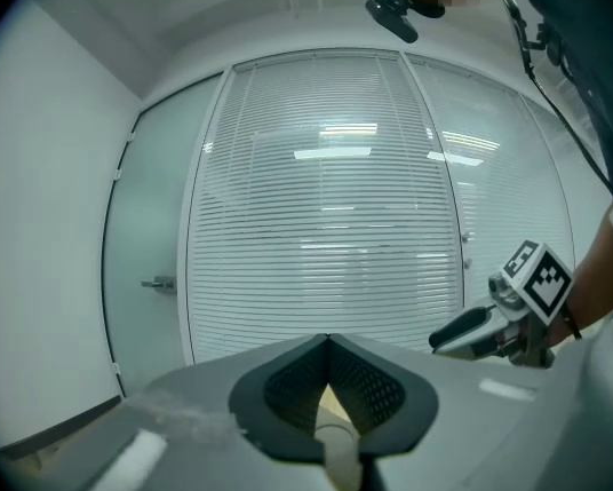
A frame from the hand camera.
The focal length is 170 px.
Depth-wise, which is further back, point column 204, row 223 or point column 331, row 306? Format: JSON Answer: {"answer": "point column 204, row 223"}
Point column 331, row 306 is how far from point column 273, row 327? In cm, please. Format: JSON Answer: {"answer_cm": 22.2}
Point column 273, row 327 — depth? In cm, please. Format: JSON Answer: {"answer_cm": 59.0}
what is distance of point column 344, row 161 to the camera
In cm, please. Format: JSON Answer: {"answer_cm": 62.7}
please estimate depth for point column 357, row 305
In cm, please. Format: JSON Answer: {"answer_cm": 56.2}
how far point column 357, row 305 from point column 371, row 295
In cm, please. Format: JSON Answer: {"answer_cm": 5.7}
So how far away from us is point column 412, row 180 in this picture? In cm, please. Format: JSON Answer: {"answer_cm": 58.3}
